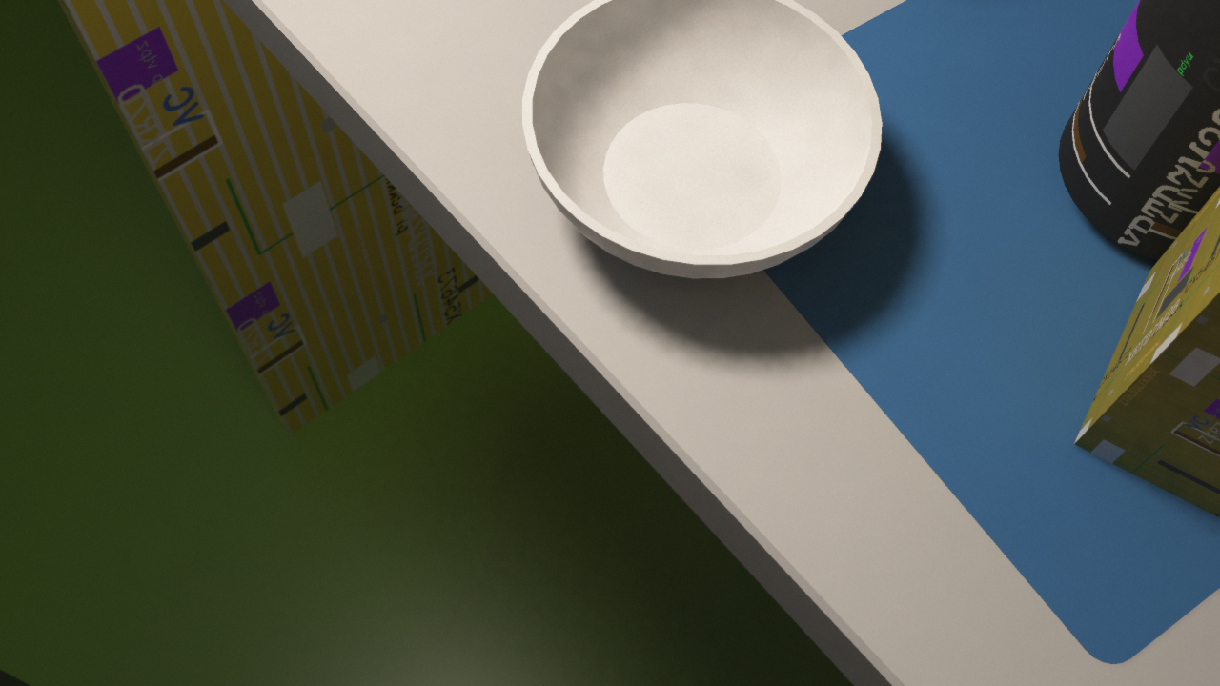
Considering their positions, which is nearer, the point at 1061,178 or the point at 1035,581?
the point at 1035,581

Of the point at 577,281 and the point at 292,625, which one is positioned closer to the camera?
the point at 577,281

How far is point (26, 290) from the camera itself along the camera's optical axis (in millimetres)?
1401

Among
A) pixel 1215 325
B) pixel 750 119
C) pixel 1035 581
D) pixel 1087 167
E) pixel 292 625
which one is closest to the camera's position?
pixel 1215 325

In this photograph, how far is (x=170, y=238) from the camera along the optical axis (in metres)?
1.44

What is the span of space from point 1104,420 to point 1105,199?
78 mm

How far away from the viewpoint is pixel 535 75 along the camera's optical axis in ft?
1.22

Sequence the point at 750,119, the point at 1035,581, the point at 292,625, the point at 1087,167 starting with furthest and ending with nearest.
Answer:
the point at 292,625 → the point at 750,119 → the point at 1087,167 → the point at 1035,581

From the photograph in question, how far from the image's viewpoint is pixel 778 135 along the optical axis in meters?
0.40

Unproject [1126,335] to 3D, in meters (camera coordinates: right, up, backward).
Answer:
(0.157, 0.002, -0.368)

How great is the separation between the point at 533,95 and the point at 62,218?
125.3 centimetres

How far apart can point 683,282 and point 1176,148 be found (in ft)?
0.48

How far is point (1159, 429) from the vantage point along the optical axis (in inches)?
13.04

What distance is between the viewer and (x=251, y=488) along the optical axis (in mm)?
1298

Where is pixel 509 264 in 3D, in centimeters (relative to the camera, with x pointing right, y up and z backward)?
(-3.2, 2.5, -38.3)

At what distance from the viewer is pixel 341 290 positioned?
1184 mm

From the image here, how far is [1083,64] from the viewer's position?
1.403 feet

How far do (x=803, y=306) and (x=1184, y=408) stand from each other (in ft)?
0.37

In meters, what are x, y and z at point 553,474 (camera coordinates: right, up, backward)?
(-0.062, -0.144, -1.315)

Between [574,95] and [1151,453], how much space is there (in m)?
0.20

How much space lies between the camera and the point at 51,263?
141.8cm

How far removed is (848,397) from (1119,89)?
120 millimetres
